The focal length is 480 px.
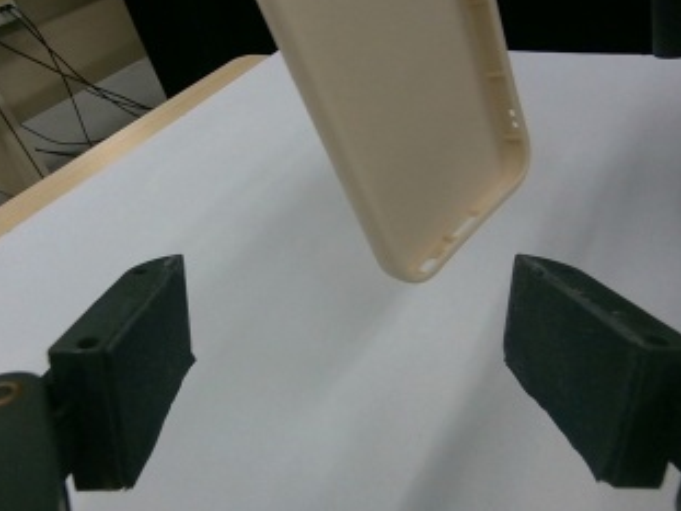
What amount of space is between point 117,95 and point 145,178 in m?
1.779

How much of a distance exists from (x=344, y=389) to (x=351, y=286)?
0.068 m

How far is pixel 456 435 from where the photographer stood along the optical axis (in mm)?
204

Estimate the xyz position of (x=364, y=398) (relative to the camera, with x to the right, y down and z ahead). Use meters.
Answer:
(0.011, 0.066, 0.222)

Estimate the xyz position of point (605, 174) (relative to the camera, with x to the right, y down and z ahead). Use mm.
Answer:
(174, -54, 323)

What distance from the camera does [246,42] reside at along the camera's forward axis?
132.4 cm

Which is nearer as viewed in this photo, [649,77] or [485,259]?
[485,259]

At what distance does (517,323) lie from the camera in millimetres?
92

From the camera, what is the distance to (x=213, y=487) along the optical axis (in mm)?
198

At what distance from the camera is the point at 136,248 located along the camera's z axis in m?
0.331

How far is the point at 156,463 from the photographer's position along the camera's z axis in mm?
209

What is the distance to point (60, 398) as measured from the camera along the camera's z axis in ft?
0.211

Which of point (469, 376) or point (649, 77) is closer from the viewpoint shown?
point (469, 376)

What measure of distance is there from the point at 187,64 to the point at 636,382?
4.754 feet

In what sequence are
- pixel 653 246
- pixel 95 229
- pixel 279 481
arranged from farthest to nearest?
pixel 95 229
pixel 653 246
pixel 279 481

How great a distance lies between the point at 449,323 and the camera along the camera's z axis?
9.78 inches

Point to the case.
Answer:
(406,121)

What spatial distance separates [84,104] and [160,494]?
2.018 meters
